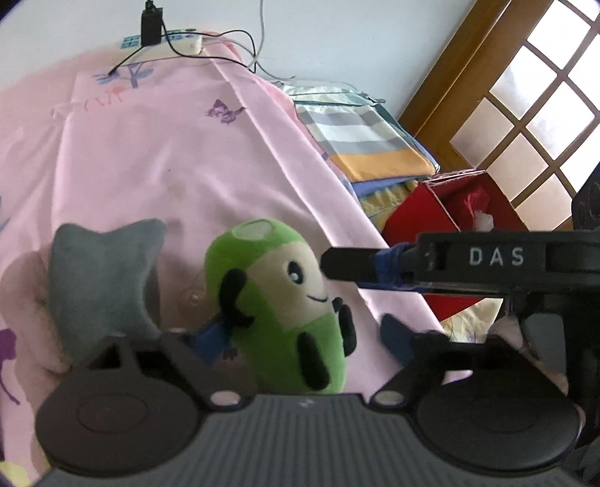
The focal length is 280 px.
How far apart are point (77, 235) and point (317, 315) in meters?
0.149

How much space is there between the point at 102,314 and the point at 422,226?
1.312 ft

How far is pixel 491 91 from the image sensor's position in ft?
3.015

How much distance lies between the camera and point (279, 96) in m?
0.489

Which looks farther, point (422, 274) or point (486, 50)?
point (486, 50)

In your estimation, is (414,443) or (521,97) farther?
(521,97)

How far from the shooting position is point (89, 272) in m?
0.112

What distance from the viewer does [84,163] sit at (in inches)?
8.58

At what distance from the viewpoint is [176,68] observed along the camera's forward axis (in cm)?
34.9

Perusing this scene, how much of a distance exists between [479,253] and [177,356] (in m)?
0.105

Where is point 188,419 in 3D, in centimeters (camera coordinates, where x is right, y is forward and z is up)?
(-2.7, 4.9, -3.7)

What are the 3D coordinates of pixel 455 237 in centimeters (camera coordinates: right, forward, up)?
(5.2, 8.9, 0.4)

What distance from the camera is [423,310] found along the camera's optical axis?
0.870ft

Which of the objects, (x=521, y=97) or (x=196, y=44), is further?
(x=521, y=97)

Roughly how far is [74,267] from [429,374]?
16.5 centimetres

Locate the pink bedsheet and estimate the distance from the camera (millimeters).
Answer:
(150, 158), 250 millimeters

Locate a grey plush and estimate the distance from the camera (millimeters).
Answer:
(101, 281), 112 millimeters

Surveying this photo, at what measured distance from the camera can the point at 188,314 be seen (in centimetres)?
19.2

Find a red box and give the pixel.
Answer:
(450, 224)

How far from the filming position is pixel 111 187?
8.58 inches
